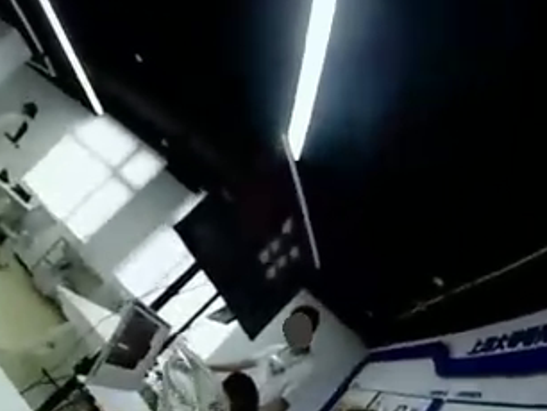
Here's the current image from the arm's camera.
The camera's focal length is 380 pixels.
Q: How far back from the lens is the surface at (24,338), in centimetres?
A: 261.5 cm
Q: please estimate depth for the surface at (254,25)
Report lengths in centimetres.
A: 259.4 cm
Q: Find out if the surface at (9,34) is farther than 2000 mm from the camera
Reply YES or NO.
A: YES
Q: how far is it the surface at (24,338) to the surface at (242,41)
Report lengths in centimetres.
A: 312.0 cm
